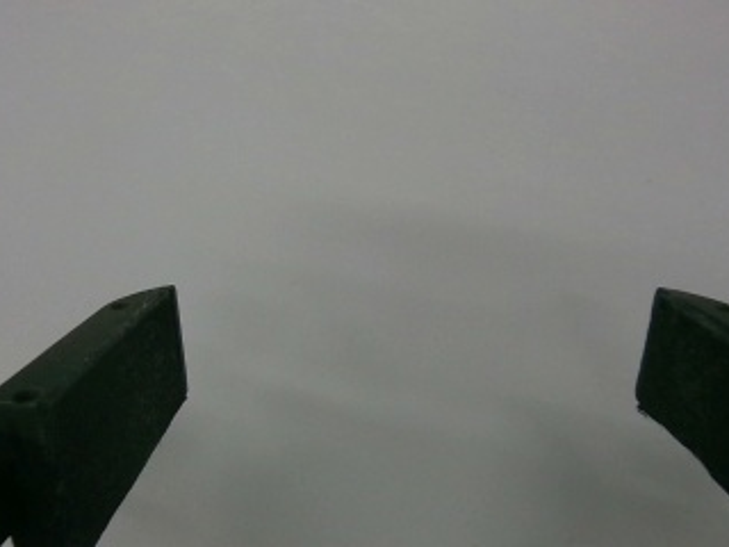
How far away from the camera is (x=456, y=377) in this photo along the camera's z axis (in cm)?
12.2

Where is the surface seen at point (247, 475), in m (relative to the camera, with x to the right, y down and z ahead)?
(-0.026, 0.044, 0.108)

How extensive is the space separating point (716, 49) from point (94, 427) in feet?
0.892

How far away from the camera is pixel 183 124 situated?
0.614 feet

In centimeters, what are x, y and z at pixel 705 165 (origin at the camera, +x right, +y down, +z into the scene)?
(11.7, -3.7, 16.9)

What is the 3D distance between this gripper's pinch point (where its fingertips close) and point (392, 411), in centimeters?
2.7

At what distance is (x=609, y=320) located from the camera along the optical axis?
13.1 cm

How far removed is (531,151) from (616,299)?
6.5cm

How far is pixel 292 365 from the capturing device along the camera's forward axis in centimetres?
12.5

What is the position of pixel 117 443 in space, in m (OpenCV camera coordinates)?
(-0.035, 0.024, 0.070)

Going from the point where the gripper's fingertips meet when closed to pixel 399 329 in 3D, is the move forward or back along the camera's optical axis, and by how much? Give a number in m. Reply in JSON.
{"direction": "forward", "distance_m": 0.018}

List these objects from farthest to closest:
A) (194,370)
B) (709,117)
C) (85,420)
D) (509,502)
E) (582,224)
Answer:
(709,117) → (582,224) → (194,370) → (509,502) → (85,420)

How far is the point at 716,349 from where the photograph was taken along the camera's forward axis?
0.074 meters

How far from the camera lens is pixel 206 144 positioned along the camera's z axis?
17.9 centimetres

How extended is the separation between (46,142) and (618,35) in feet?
0.806

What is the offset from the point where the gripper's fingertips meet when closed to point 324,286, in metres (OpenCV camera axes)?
(-0.020, -0.003, 0.027)

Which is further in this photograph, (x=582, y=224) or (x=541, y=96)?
(x=541, y=96)

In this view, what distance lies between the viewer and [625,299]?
0.135 metres

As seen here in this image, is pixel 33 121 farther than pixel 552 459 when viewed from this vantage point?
Yes

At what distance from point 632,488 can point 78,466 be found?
0.346ft

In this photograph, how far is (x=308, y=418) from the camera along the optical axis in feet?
0.382

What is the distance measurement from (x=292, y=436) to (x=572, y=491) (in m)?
0.062

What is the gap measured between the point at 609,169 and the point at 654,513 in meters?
0.110

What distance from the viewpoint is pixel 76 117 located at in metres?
0.191

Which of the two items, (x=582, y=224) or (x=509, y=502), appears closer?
(x=509, y=502)

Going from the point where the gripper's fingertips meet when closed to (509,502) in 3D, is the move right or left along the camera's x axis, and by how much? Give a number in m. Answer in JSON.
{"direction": "right", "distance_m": 0.021}

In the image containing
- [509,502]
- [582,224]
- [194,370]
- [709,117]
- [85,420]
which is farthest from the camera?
[709,117]
